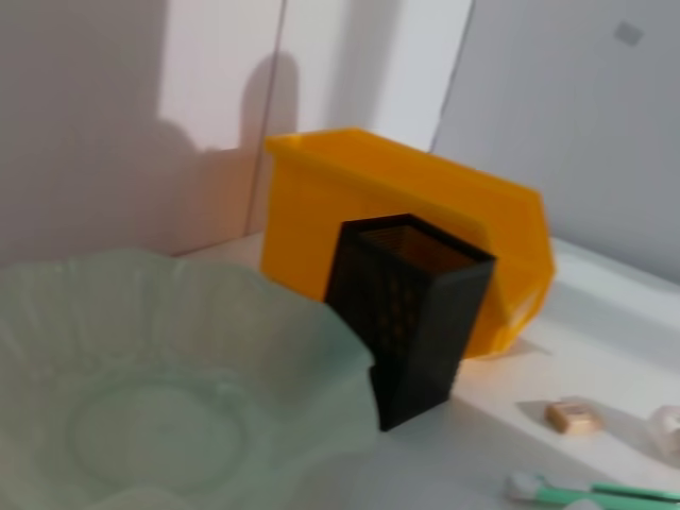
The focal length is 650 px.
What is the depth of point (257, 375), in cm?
39.8
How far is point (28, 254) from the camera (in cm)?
42.6
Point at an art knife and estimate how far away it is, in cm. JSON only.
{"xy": [606, 490], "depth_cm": 37.2}
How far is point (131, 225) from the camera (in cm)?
49.5
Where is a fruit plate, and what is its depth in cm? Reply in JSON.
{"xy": [160, 318], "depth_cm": 40.4}
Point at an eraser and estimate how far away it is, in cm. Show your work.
Location: (574, 418)
Opposite edges: (544, 417), (598, 417)
Apparent span = 598 - 544 = 54 px
True span ≈ 3.5 cm
Distance from the camera = focal length * true span / apparent span = 650 * 3.5 / 54 = 42.1 cm
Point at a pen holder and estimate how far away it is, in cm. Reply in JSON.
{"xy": [415, 308], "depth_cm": 35.9}
